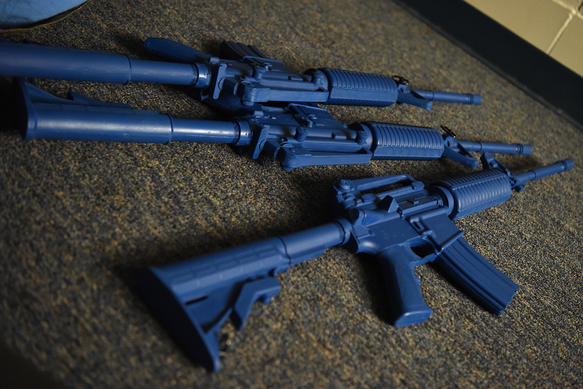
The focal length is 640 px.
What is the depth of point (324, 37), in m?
1.331
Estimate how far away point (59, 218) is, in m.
0.788
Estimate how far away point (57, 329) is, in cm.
71.6
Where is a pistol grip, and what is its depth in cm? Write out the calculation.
Location: (402, 286)
Edge pixels: (392, 246), (412, 324)
Apparent size = √((412 - 392)² + (324 - 246)²) = 81 px
Actual size ≈ 10.6 cm
Depth = focal length · actual size / apparent size = 640 · 10.6 / 81 = 83.8 cm
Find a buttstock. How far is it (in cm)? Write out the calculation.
Location: (225, 287)
Edge pixels: (160, 322), (340, 226)
Apparent size = √((340 - 160)² + (322 - 226)²) = 204 px
Actual size ≈ 23.4 cm
Depth = focal length · actual size / apparent size = 640 · 23.4 / 204 = 73.4 cm
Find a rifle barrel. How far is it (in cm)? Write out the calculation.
Location: (497, 147)
Edge pixels: (457, 143), (531, 150)
Apparent size = √((531 - 457)² + (150 - 143)²) = 74 px
Actual size ≈ 14.1 cm
Depth = focal length · actual size / apparent size = 640 · 14.1 / 74 = 121.9 cm
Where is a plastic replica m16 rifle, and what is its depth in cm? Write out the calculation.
Location: (248, 131)
Edge pixels: (17, 110), (528, 152)
Apparent size = √((528 - 17)² + (152 - 110)²) = 513 px
Actual size ≈ 74.2 cm
Depth = focal length · actual size / apparent size = 640 · 74.2 / 513 = 92.6 cm
